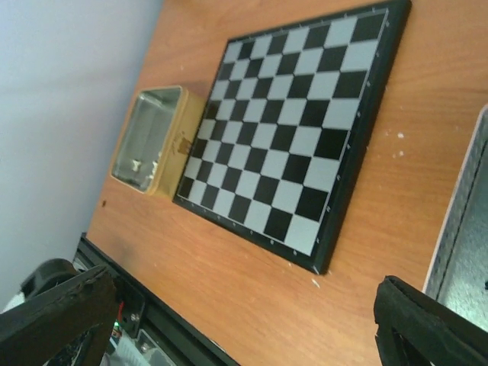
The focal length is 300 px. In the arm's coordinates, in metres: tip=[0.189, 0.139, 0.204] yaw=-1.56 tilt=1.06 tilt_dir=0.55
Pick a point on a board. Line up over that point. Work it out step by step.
Board: pixel (278, 149)
Spot straight below the gripper: (423, 288)
Gap right in the image ≈ -0.118 m
Gap up in the image ≈ 0.155 m
Image right, in the arm's axes = (cos(yaw), sin(yaw)) = (cos(-1.56), sin(-1.56)) = (0.011, -1.000)
Image up, in the arm's axes = (-sin(yaw), cos(yaw)) = (1.000, 0.011)
Move = gap right · image right + gap up · image up = -0.118 · (0.011, -1.000) + 0.155 · (1.000, 0.011) = (0.154, 0.120) m
New position = tip + move = (0.189, 0.139) + (0.154, 0.120) = (0.343, 0.259) m
Distance to move = √(0.154² + 0.120²) = 0.195 m
Already lined up (within 0.02 m)? 0.195 ≥ 0.02, so no
